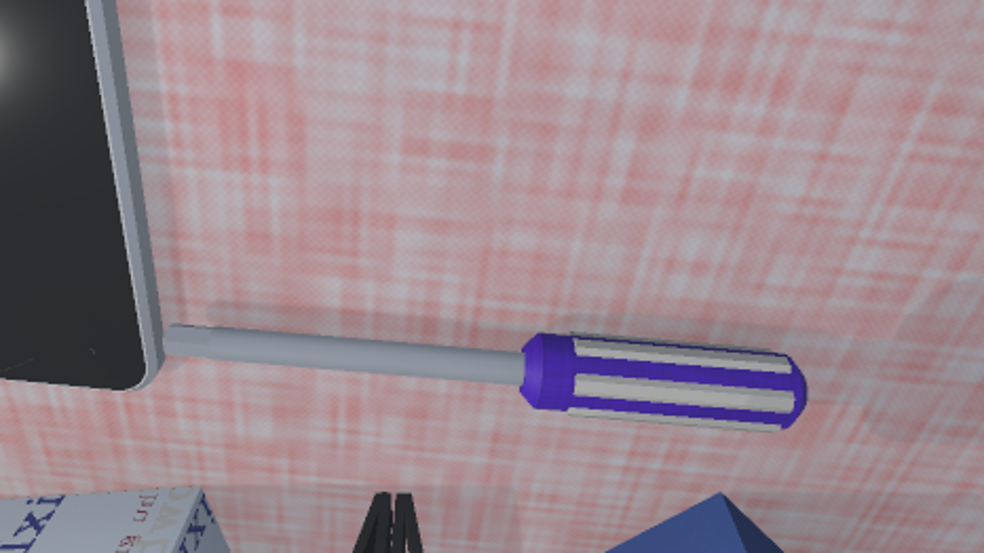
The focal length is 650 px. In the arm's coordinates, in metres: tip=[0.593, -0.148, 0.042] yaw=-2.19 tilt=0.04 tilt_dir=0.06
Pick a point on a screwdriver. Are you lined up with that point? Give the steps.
Screwdriver: pixel (554, 372)
Where the gripper would land: (408, 392)
Offset right in the image ≈ 0.032 m
Offset up in the image ≈ 0.020 m
Image right, in the arm's axes = (cos(yaw), sin(yaw)) = (cos(-2.19), sin(-2.19)) = (-0.580, -0.814)
Image up, in the arm's axes = (-sin(yaw), cos(yaw)) = (0.814, -0.580)
Move = offset right × image right + offset up × image up = 0.032 × (-0.580, -0.814) + 0.020 × (0.814, -0.580) = (-0.002, -0.038) m
Goal = tip + move = (0.593, -0.148) + (-0.002, -0.038) = (0.591, -0.186) m
Distance to move = √((-0.002)² + (-0.038)²) = 0.038 m
Lined up (within 0.02 m)? 0.038 ≥ 0.02, so no
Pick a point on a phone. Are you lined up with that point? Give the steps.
Phone: pixel (20, 138)
Where the gripper would land: (408, 392)
Offset right in the image ≈ -0.070 m
Offset up in the image ≈ 0.067 m
Image right, in the arm's axes = (cos(yaw), sin(yaw)) = (cos(-2.19), sin(-2.19)) = (-0.580, -0.814)
Image up, in the arm's axes = (-sin(yaw), cos(yaw)) = (0.814, -0.580)
Move = offset right × image right + offset up × image up = -0.070 × (-0.580, -0.814) + 0.067 × (0.814, -0.580) = (0.095, 0.018) m
Goal = tip + move = (0.593, -0.148) + (0.095, 0.018) = (0.688, -0.130) m
Distance to move = √(0.095² + 0.018²) = 0.097 m
Lined up (within 0.02 m)? 0.097 ≥ 0.02, so no
